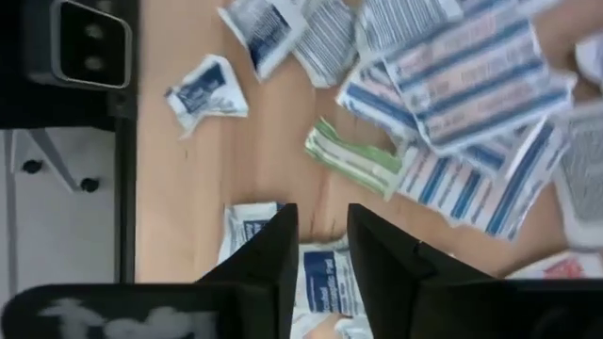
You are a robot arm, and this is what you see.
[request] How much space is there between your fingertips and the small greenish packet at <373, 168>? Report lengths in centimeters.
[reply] 5.9 cm
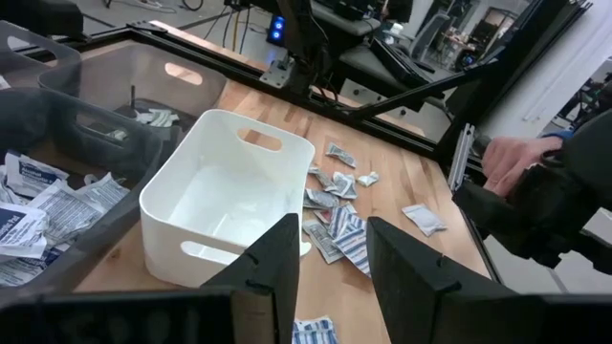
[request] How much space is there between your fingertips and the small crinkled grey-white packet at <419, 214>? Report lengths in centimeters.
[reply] 42.7 cm
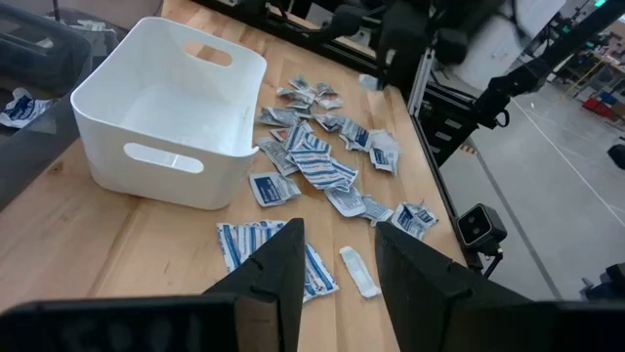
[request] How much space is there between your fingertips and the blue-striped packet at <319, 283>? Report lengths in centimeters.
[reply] 19.7 cm
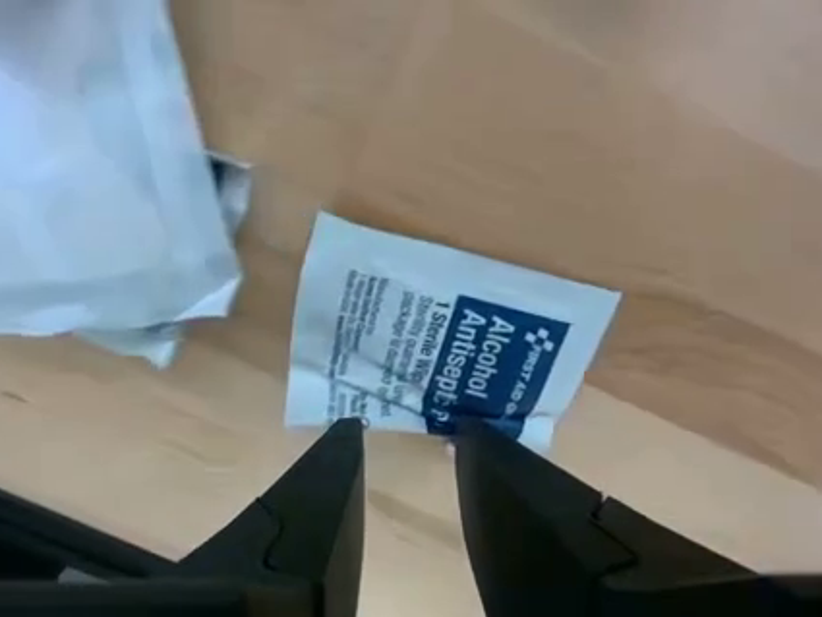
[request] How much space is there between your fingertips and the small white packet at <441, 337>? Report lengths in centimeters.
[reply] 2.0 cm
